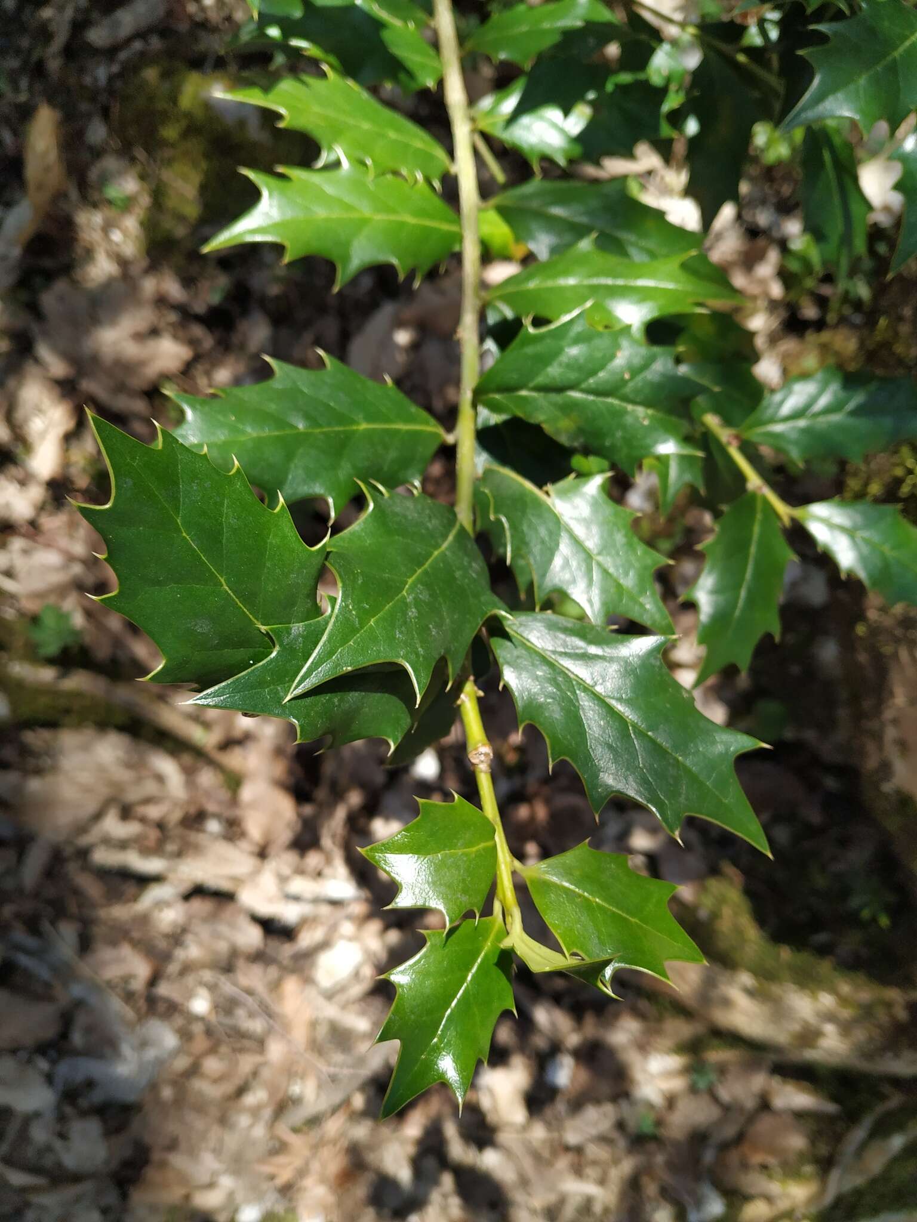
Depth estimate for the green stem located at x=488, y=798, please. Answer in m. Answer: 0.178 metres
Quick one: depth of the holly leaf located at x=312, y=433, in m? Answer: 0.197 metres
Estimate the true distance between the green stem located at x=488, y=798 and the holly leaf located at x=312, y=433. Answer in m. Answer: 0.089 metres
